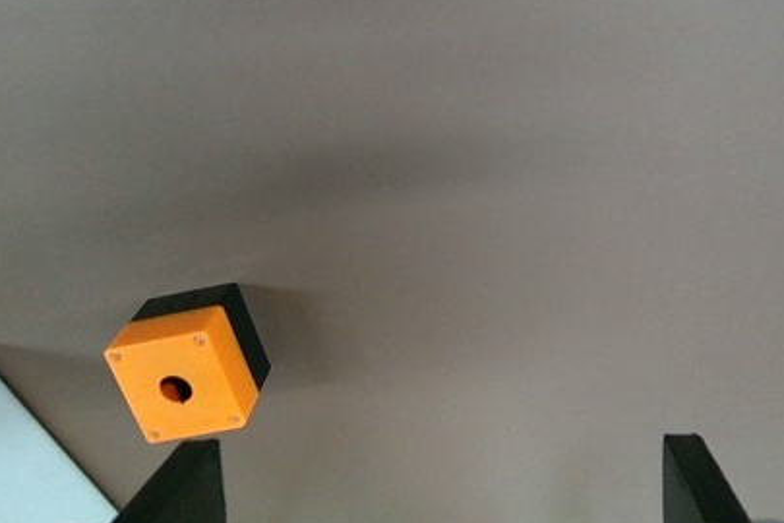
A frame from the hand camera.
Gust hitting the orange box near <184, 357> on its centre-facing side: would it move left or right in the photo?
Left.
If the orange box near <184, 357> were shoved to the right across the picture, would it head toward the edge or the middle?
The middle.
